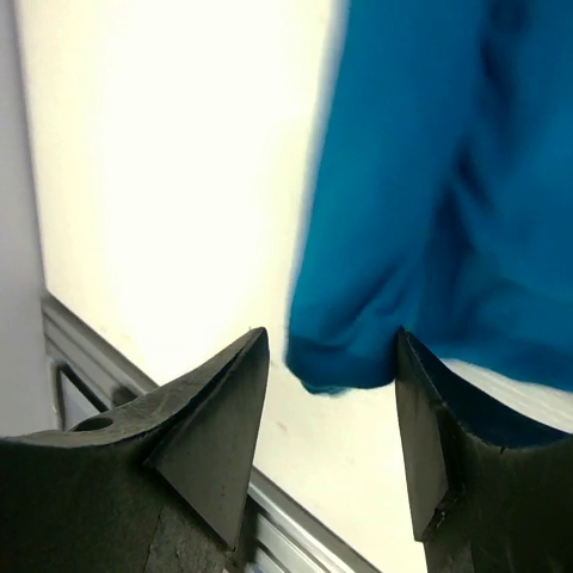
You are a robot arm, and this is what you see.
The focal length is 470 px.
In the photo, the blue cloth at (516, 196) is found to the right of the gripper.
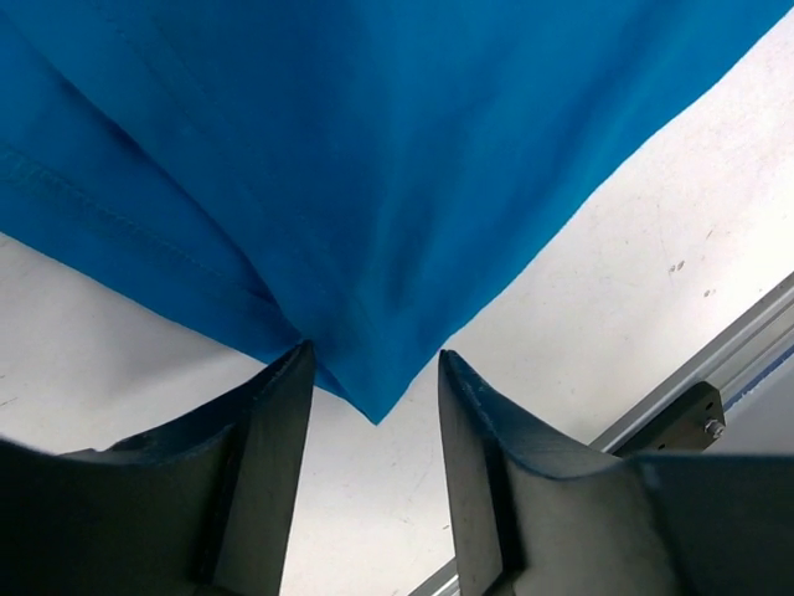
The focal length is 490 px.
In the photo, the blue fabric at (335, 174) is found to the left of the gripper.
